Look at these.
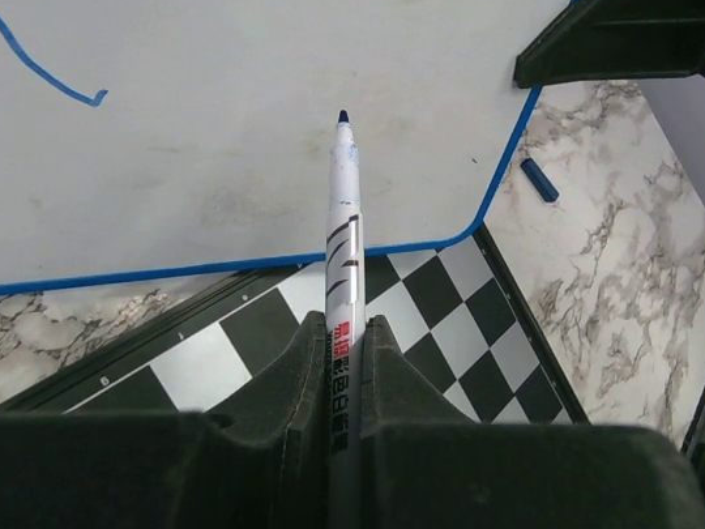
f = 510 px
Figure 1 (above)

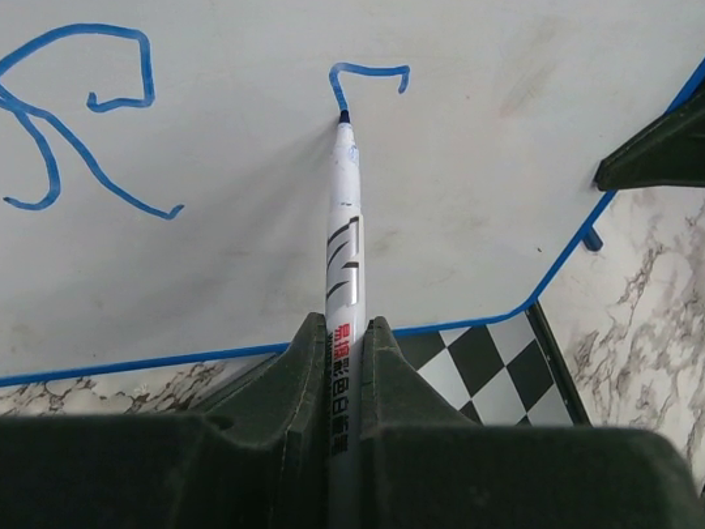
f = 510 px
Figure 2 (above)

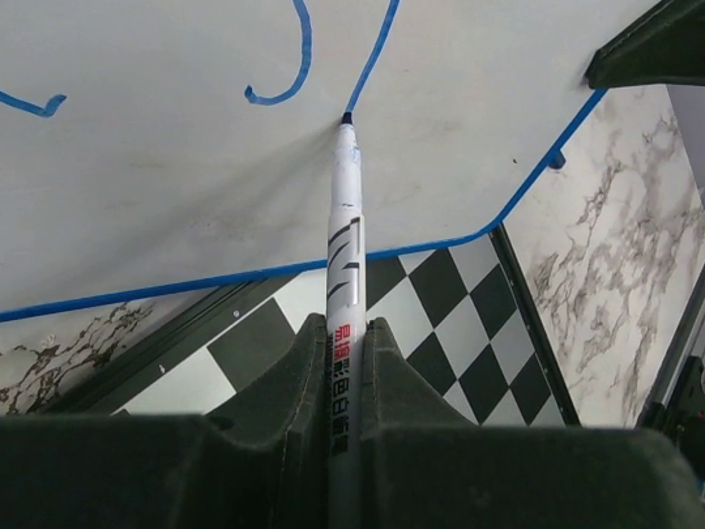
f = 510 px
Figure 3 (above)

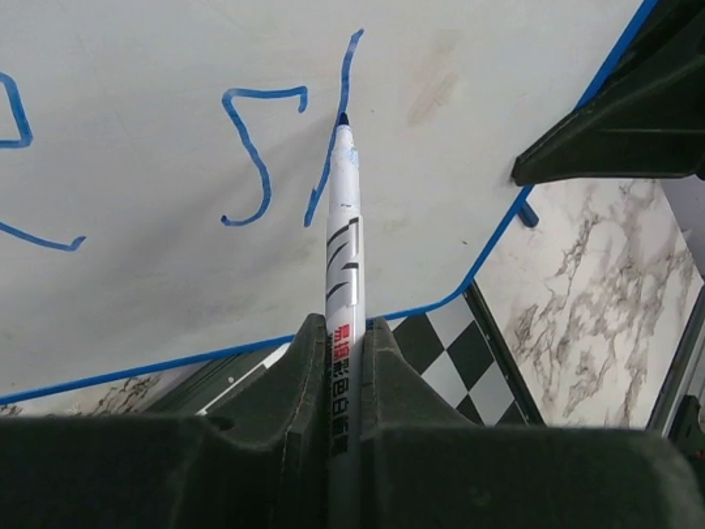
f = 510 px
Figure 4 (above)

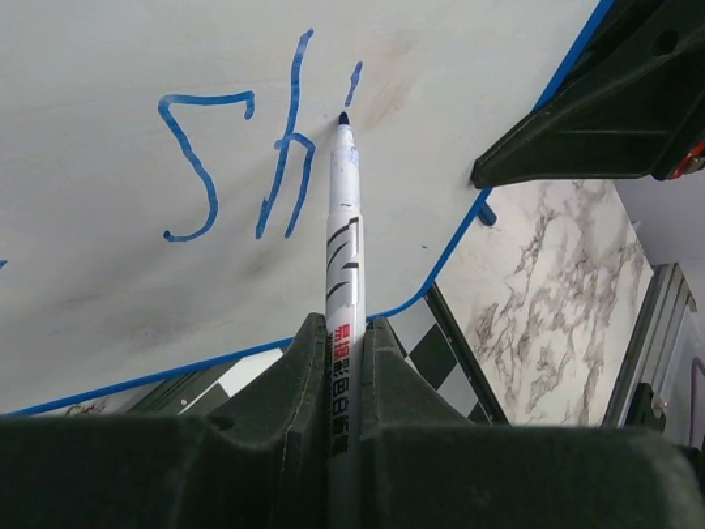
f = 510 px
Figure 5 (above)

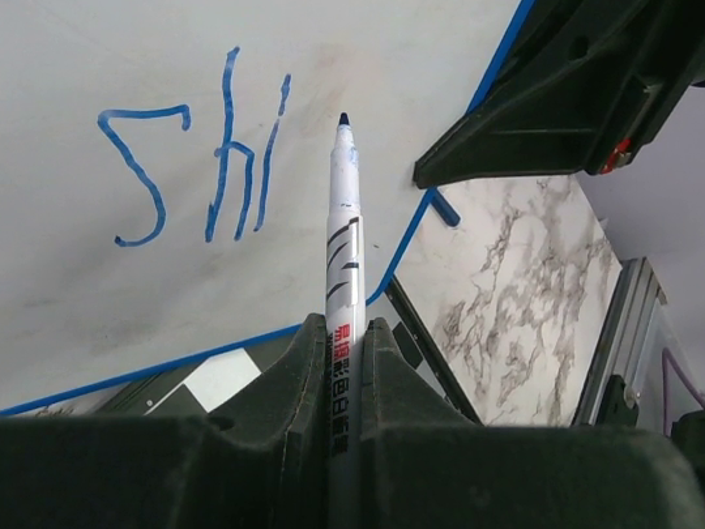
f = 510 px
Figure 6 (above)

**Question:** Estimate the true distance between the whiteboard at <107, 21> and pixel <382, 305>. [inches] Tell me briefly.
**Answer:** 10.1 inches

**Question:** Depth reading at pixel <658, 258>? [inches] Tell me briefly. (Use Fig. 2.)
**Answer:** Looks like 18.7 inches.

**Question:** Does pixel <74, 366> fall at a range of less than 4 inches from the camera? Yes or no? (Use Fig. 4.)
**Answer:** no

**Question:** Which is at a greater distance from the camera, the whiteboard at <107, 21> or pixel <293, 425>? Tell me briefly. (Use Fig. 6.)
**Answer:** It would be the whiteboard at <107, 21>.

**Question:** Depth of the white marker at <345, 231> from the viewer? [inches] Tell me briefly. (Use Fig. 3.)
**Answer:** Depth: 5.3 inches.

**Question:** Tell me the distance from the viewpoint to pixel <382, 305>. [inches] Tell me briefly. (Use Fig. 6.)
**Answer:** Around 13.7 inches.

